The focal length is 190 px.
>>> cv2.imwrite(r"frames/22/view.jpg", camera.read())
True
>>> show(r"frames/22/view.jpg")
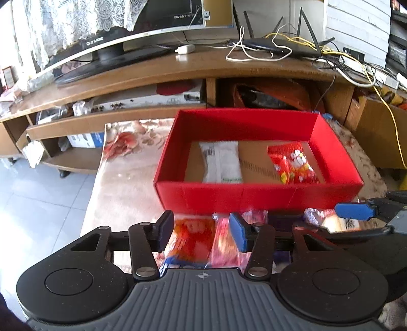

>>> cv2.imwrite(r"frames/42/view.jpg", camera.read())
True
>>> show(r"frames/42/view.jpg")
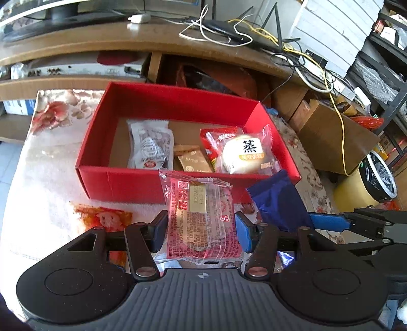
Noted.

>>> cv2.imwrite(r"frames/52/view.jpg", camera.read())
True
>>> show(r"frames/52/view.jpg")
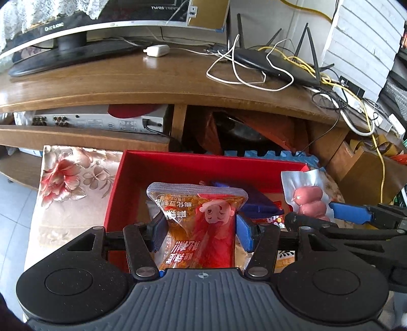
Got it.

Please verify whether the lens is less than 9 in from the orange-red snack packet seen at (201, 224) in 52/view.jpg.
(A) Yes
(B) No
(A)
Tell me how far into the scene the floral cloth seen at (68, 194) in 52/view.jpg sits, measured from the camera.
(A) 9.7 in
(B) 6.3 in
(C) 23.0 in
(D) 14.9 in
(A)
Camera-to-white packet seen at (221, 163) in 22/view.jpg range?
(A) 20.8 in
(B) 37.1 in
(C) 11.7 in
(C)
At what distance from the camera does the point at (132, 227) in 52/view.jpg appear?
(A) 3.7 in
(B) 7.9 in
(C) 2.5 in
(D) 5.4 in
(A)
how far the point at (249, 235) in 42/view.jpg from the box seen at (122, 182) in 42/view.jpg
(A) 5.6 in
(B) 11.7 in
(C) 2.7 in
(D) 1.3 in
(A)
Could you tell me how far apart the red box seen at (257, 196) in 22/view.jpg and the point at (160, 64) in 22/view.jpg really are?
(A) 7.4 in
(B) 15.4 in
(B)
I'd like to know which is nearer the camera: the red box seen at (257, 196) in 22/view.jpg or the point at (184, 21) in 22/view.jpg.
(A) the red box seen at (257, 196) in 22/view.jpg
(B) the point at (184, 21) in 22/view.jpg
(A)
